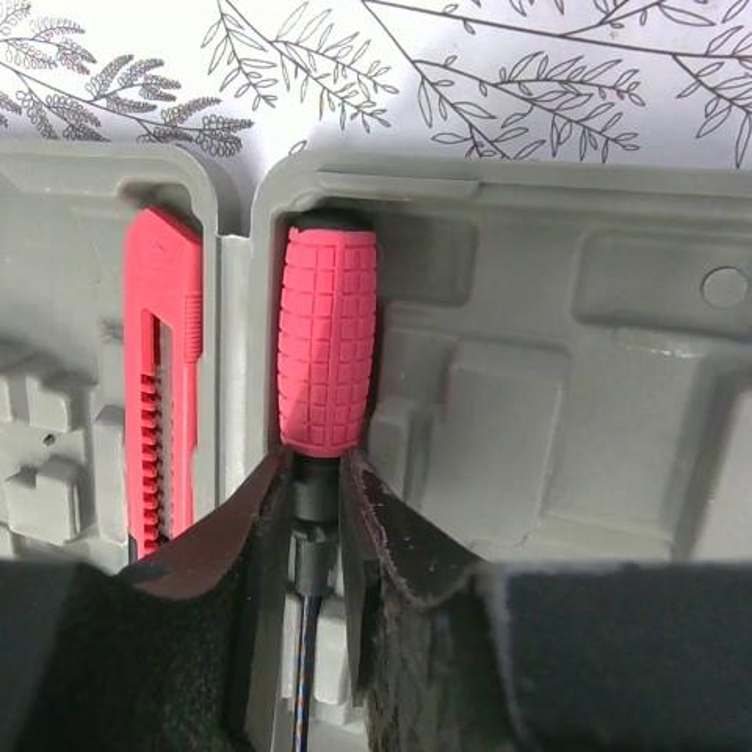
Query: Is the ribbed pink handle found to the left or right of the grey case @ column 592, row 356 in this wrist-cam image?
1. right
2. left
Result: 2.
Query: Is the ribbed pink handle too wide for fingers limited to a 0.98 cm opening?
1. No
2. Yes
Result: 2.
